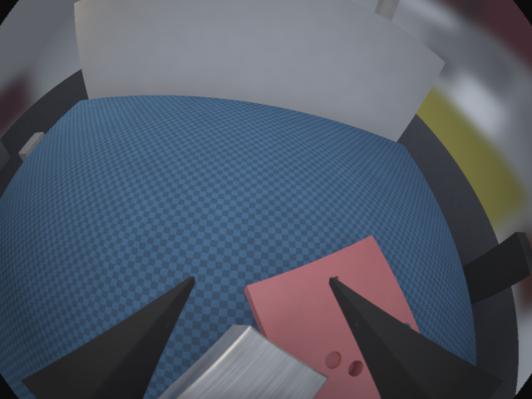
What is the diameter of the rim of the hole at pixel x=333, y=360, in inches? ~0.8 in
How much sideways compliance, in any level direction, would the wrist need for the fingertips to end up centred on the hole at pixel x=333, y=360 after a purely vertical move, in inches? ~4.2 in
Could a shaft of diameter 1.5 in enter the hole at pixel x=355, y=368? no
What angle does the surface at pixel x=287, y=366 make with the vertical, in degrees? ~90°
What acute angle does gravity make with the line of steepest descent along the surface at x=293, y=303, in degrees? ~90°
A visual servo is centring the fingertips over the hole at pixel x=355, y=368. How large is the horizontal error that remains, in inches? ~5.4 in
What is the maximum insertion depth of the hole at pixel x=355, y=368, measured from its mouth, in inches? ~0.7 in
